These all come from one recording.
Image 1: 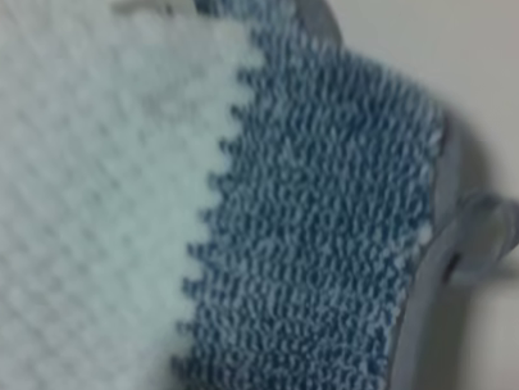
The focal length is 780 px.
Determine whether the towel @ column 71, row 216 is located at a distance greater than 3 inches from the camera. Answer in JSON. {"result": true}
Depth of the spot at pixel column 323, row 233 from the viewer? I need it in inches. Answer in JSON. {"result_in": 6.7}
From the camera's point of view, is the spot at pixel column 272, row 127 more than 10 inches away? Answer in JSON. {"result": false}
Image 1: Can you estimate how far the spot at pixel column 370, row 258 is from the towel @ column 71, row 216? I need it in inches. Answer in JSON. {"result_in": 2.7}
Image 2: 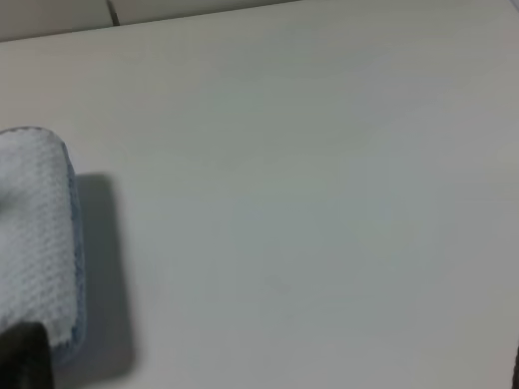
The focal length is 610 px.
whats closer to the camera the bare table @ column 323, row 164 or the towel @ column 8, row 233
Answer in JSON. {"result": "towel"}
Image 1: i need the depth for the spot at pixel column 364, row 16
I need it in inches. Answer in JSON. {"result_in": 8.0}
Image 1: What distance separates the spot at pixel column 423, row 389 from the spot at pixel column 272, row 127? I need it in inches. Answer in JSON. {"result_in": 3.3}
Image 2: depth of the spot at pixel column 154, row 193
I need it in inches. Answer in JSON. {"result_in": 19.5}
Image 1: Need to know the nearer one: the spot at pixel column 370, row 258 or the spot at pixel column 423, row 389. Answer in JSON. {"result": "spot at pixel column 370, row 258"}
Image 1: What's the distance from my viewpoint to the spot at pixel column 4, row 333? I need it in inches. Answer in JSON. {"result_in": 7.1}
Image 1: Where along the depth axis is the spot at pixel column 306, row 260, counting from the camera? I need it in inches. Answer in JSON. {"result_in": 6.8}
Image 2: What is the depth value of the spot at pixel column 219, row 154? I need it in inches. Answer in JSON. {"result_in": 20.5}
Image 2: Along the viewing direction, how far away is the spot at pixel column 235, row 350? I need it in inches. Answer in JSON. {"result_in": 15.8}
